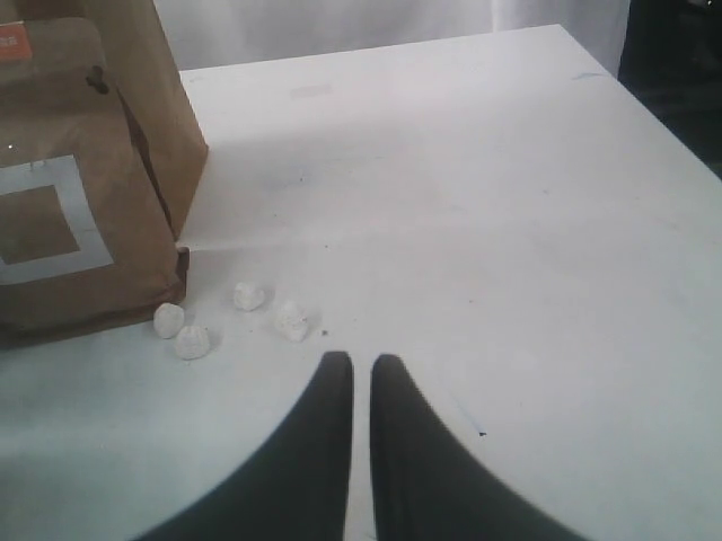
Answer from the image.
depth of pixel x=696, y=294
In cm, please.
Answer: 33.0 cm
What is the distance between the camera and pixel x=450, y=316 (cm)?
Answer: 33.9 cm
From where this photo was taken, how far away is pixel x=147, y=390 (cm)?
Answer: 32.1 cm
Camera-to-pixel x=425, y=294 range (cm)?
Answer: 35.6 cm
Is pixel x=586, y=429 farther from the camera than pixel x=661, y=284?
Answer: no
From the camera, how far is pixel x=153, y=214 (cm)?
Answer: 33.9 cm
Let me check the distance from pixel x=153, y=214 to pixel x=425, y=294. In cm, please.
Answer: 17.5 cm
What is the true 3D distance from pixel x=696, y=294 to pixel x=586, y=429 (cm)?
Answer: 12.2 cm
